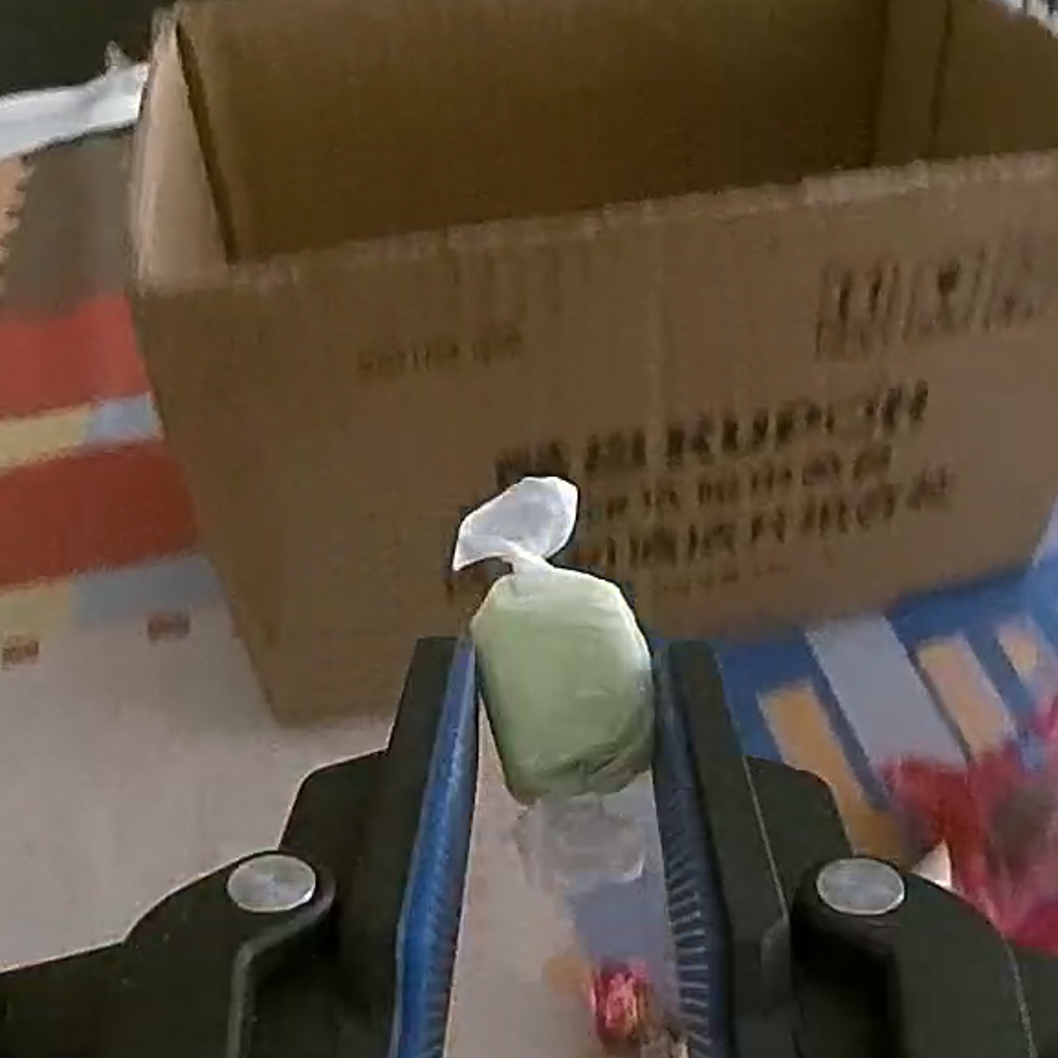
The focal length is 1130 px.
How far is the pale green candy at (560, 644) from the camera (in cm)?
12.6
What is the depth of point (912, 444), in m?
0.264
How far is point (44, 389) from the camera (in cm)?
40.7
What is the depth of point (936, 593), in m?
0.321
